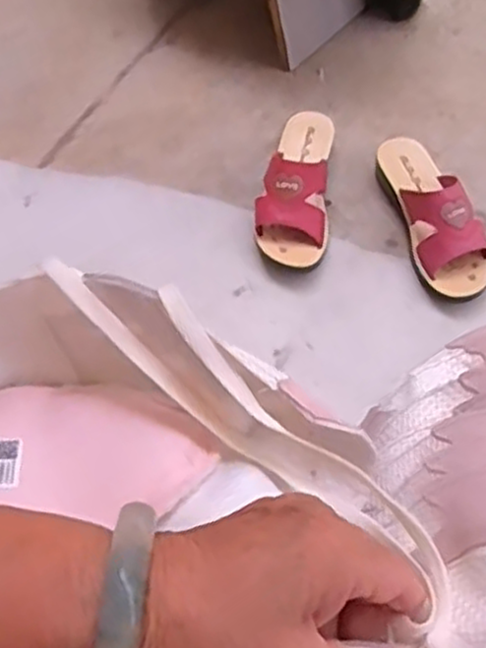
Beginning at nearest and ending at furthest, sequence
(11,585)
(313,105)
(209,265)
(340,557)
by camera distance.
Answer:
(11,585)
(340,557)
(209,265)
(313,105)

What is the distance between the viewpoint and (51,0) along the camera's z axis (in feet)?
3.705

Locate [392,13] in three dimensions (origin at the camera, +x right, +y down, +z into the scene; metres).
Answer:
(0.211, -0.441, 1.065)

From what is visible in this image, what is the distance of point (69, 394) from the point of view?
1.200 ft

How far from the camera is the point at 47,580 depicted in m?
0.227

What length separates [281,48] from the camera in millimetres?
1013

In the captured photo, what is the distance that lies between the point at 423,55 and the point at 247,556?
0.925 metres

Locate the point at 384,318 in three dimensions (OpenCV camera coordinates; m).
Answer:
(0.158, -0.007, 0.843)

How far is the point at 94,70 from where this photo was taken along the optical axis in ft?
3.520

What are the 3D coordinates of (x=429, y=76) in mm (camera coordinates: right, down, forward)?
(247, -329, 997)

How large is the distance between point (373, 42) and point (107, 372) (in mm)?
828

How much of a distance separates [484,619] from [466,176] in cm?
73.7

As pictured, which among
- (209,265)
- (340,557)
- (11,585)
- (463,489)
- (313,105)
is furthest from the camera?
(313,105)

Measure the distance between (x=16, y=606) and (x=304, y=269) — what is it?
69.1 centimetres

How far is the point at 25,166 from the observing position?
0.988 m

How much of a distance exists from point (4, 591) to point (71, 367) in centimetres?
15.7

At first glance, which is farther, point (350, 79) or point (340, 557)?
point (350, 79)

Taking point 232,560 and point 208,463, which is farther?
point 208,463

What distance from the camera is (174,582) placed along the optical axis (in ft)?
0.756

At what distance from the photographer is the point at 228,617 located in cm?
23.1

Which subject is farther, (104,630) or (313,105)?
(313,105)

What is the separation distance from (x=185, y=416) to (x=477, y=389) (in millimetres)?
150

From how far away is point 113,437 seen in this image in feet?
1.137
